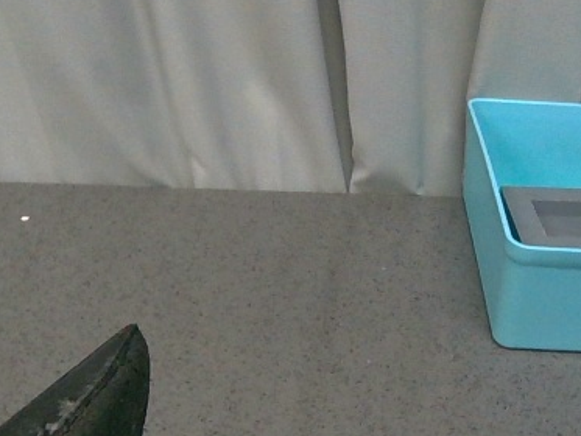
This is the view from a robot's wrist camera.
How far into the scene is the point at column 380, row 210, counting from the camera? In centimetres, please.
62.5 cm.
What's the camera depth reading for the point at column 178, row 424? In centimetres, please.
41.3 cm.
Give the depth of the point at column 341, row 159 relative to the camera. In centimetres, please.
63.2 cm.
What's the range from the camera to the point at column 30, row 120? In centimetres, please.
64.7 cm.
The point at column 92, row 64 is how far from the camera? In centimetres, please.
60.4 cm.
